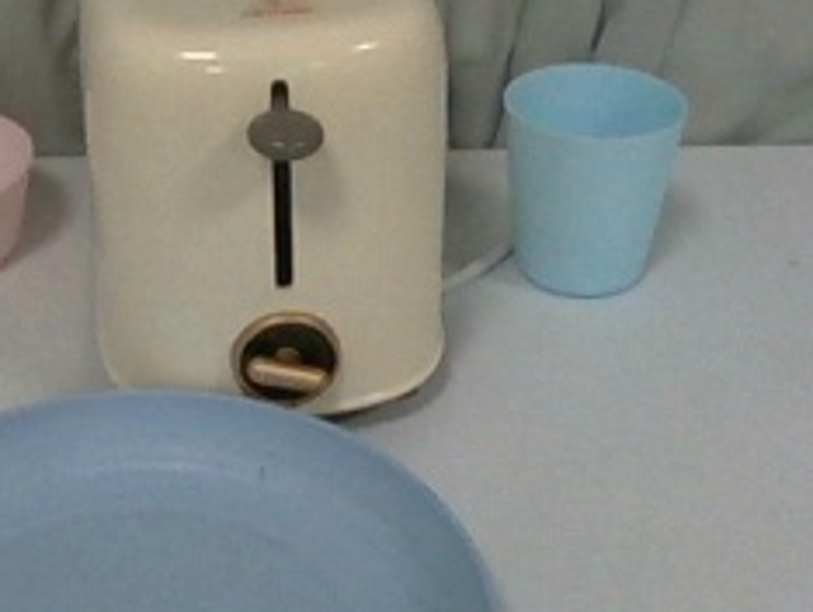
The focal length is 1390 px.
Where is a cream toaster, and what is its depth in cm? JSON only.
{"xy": [265, 126], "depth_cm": 44.5}
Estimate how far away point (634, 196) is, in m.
0.579
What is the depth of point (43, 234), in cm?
66.4
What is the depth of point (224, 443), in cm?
49.6
